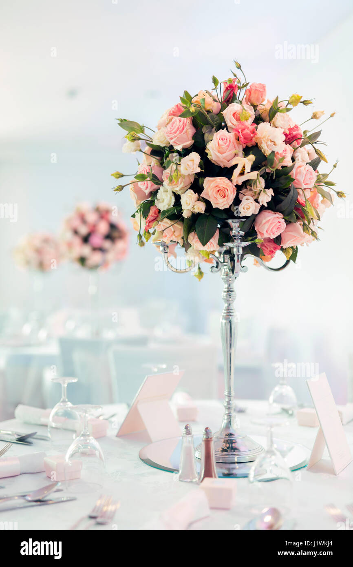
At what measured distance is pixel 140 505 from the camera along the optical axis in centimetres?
102

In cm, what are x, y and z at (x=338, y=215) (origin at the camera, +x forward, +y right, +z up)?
(389, 127, 53)

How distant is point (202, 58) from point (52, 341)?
2.98 metres

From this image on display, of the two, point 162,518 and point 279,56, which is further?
point 279,56

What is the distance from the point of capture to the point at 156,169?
1310 mm

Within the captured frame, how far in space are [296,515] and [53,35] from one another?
4.33 metres

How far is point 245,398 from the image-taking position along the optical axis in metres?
4.48

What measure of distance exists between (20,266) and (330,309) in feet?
11.3

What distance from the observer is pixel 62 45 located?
4.42 meters

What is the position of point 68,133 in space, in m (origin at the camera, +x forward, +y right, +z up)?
(7.52, -1.64, 2.27)

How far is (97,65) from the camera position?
484 centimetres

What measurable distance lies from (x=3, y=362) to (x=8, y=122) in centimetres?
409

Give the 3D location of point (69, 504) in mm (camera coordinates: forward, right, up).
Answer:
(1032, -224, -462)

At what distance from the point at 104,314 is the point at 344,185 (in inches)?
192

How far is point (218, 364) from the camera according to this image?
4793mm

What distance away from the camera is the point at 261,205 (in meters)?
1.24

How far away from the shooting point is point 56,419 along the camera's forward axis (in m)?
1.61

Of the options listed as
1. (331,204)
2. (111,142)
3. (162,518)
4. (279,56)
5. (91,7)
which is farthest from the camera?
(111,142)

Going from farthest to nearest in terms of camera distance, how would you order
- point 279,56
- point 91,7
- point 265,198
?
point 279,56, point 91,7, point 265,198

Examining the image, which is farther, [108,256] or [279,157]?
[108,256]

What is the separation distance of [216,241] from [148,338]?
2.21 meters

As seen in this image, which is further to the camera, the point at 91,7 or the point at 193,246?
the point at 91,7

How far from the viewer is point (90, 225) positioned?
14.0ft
